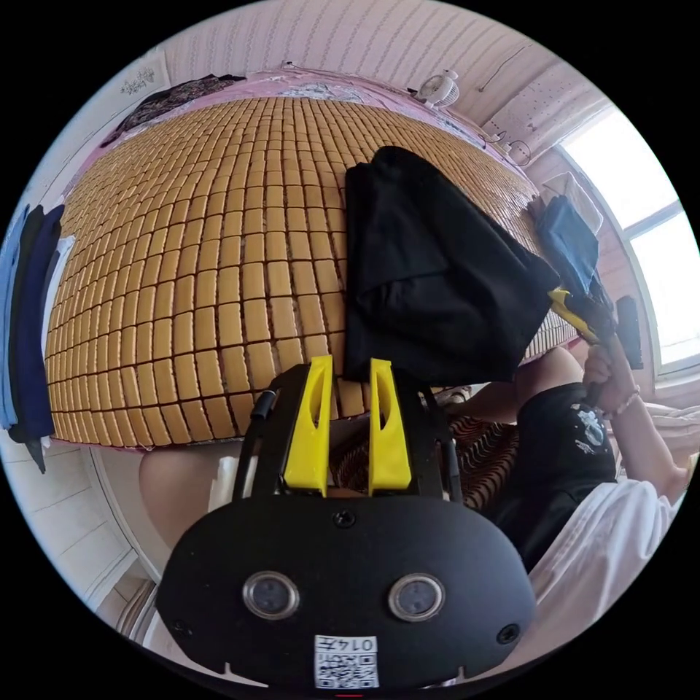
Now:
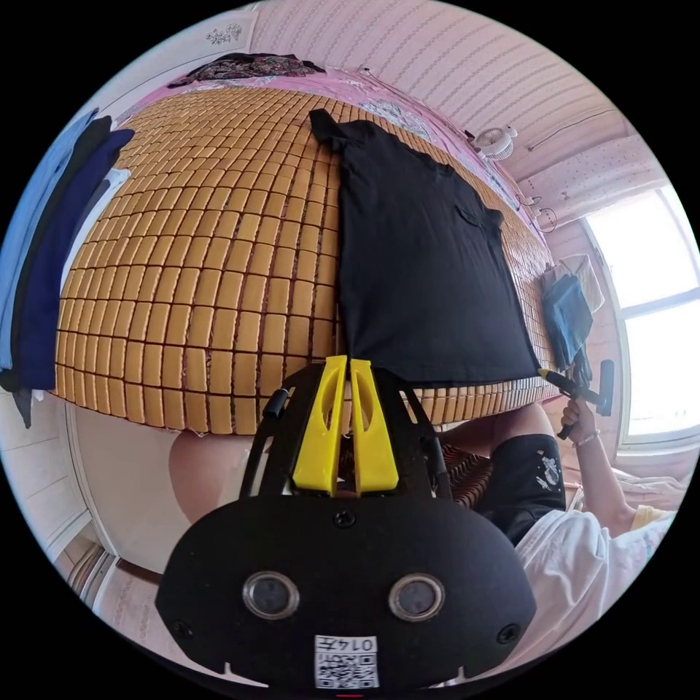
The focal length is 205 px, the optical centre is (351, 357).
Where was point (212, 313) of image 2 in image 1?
[136, 331]
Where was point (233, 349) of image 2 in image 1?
[155, 359]
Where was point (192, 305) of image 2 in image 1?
[122, 330]
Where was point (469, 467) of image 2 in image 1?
[491, 439]
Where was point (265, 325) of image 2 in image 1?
[176, 328]
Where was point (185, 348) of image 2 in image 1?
[122, 369]
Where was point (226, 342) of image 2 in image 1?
[148, 354]
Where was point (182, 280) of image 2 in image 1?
[115, 310]
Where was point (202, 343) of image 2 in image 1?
[132, 361]
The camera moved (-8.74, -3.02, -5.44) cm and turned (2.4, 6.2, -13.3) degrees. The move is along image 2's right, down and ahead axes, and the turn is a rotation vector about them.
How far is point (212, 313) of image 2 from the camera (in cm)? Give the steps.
Same point in image 1: (136, 331)
Lens distortion: too large to triangulate
Depth: about 17.0 cm
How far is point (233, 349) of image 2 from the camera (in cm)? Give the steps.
Same point in image 1: (155, 359)
Lens distortion: too large to triangulate
Depth: about 17.7 cm
